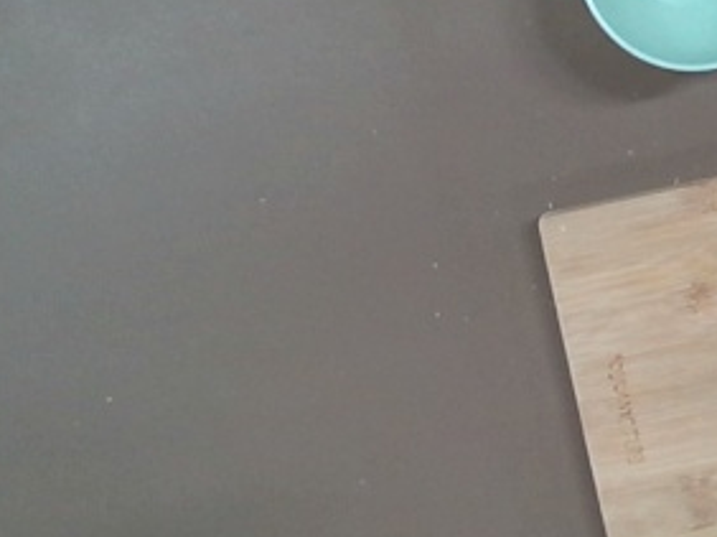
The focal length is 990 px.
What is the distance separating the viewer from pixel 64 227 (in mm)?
619

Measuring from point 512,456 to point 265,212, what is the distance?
0.677 ft

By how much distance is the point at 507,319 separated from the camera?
576 mm

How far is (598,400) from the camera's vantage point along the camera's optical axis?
560mm

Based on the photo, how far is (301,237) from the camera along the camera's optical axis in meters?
0.591

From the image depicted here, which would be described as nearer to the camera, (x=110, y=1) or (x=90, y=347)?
(x=110, y=1)

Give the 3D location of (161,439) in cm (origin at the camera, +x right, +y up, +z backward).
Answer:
(-11.7, -10.4, -63.5)

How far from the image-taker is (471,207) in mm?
567

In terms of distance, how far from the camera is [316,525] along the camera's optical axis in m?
0.626

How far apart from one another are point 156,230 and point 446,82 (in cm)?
19.2

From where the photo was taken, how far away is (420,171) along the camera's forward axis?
0.569 meters

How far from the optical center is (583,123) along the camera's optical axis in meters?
0.544

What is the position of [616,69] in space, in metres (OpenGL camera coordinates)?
(0.144, 0.111, -0.534)

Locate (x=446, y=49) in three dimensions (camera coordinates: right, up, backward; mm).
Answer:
(50, 123, -553)

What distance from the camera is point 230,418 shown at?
2.044 ft

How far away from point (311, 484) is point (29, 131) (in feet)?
0.872

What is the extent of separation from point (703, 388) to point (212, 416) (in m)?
0.296

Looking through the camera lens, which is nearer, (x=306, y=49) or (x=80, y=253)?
(x=306, y=49)

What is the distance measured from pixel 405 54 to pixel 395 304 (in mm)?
144

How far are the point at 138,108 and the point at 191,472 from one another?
22.2 centimetres
